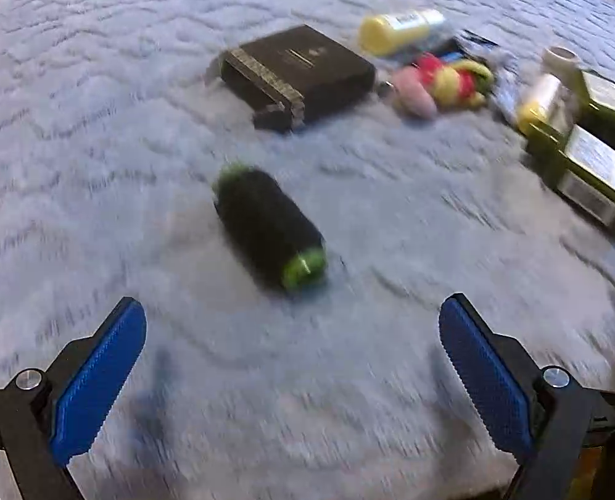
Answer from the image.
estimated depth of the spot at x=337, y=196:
17.2cm
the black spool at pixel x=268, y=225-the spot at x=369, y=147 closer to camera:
the black spool at pixel x=268, y=225
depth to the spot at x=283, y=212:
14.0cm
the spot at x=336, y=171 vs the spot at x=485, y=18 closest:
the spot at x=336, y=171
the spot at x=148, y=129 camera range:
18.8cm
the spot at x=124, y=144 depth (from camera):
18.0cm
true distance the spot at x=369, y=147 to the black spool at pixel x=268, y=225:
8.4cm
